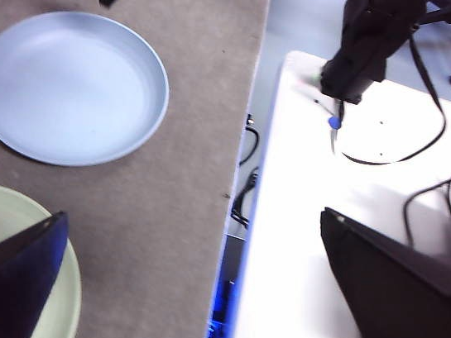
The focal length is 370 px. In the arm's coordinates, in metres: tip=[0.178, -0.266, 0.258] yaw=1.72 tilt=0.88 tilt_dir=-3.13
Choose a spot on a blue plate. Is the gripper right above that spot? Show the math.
Blue plate: pixel (70, 88)
Going straight down, the gripper lands at: (152, 306)
Offset right in the picture ≈ -0.104 m
Offset up in the picture ≈ 0.227 m
Picture right, in the arm's axes = (cos(yaw), sin(yaw)) = (cos(1.72), sin(1.72)) = (-0.149, 0.989)
Picture up, in the arm's axes = (-sin(yaw), cos(yaw)) = (-0.989, -0.149)
Move = offset right * picture right + offset up * picture up = -0.104 * (-0.149, 0.989) + 0.227 * (-0.989, -0.149) = (-0.209, -0.137) m
Target = tip + move = (0.178, -0.266) + (-0.209, -0.137) = (-0.031, -0.403) m
Distance to move = sqrt((-0.209)^2 + (-0.137)^2) = 0.250 m
Lined up (within 0.02 m)? 0.250 >= 0.02, so no
